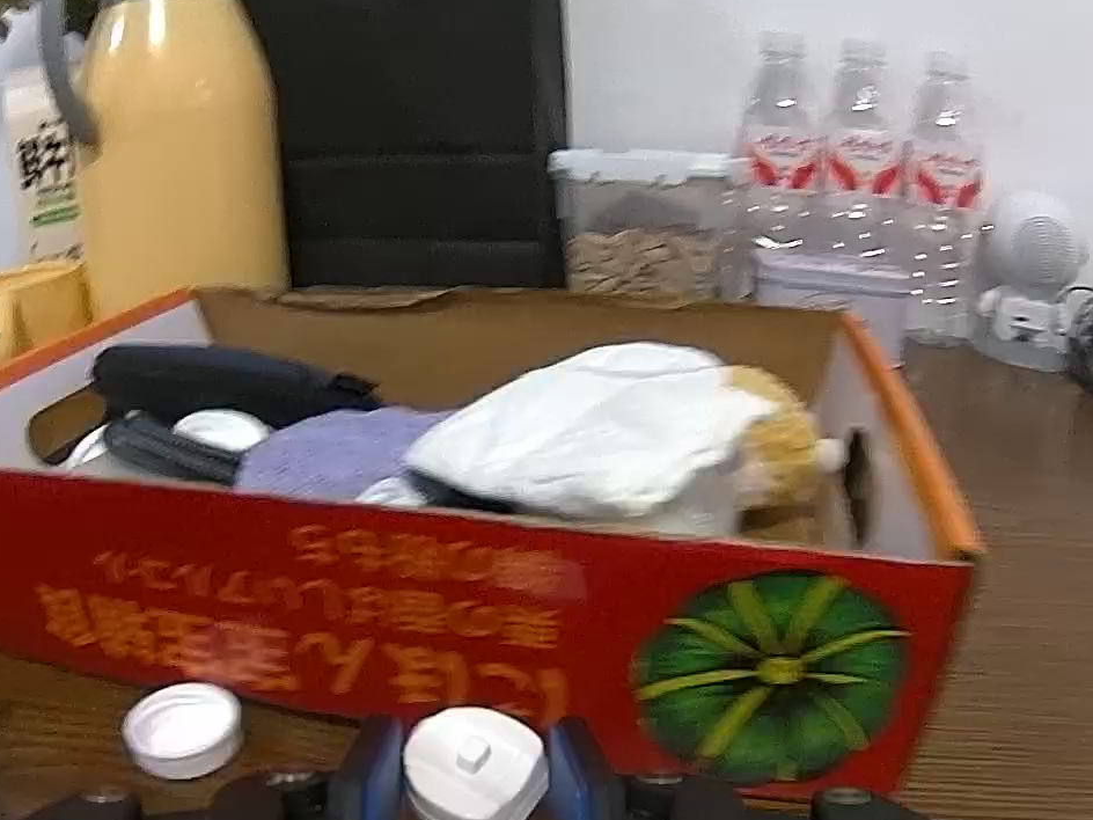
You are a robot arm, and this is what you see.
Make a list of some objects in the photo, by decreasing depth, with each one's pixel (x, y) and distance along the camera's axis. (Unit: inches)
- clear plastic bottle: [778, 144]; 21.5 in
- clear plastic bottle: [862, 149]; 20.9 in
- clear plastic food container: [636, 222]; 20.7 in
- clear plastic bottle: [944, 154]; 20.1 in
- round white cap: [226, 430]; 11.1 in
- purple cloth: [337, 455]; 10.8 in
- white cloth: [620, 431]; 8.4 in
- round white cap: [189, 730]; 8.3 in

